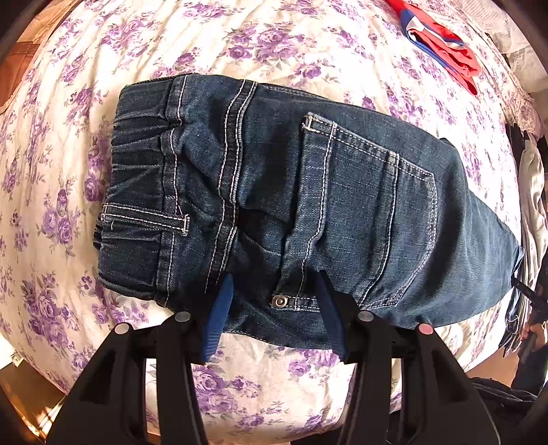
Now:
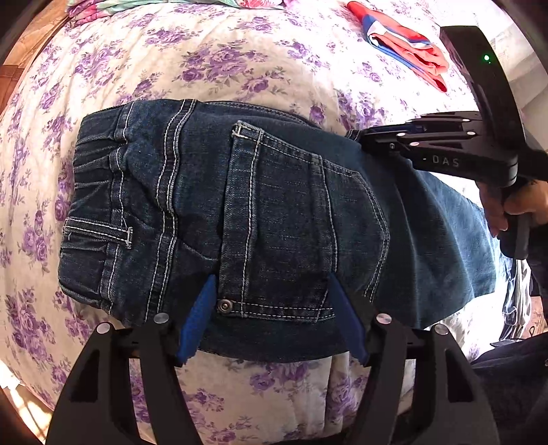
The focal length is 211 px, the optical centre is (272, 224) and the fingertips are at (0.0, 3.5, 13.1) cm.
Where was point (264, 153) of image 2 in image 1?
[337, 149]
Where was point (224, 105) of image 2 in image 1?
[281, 91]
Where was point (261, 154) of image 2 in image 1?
[334, 149]
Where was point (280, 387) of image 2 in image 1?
[314, 373]
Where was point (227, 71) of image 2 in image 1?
[277, 53]
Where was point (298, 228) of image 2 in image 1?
[358, 231]
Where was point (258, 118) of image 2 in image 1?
[327, 109]
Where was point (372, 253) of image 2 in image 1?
[415, 261]
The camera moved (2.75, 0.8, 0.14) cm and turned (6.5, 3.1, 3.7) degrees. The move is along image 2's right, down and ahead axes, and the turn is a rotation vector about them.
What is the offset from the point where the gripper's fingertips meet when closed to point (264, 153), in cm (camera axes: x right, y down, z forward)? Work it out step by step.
In image 1: (337, 149)
Lens distortion: too large to triangulate
Depth by eye ≈ 11.5 cm
Right of the camera ≈ -0.4 cm
Down from the camera ≈ -4.1 cm
Offset = (right, down, depth) − fingertips = (-0.4, -4.1, 11.5) − (0.0, 3.5, 13.1) = (-0.4, -7.6, -1.6) cm
Between the fingers? no
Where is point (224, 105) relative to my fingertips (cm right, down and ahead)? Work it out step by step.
In image 1: (281, 91)
Lens distortion: too large to triangulate
Depth by eye ≈ 12.4 cm
Right of the camera ≈ -3.3 cm
Down from the camera ≈ -8.1 cm
Offset = (right, down, depth) − fingertips = (-3.3, -8.1, 12.4) − (0.0, 3.5, 13.1) = (-3.3, -11.6, -0.7) cm
Between the fingers? no
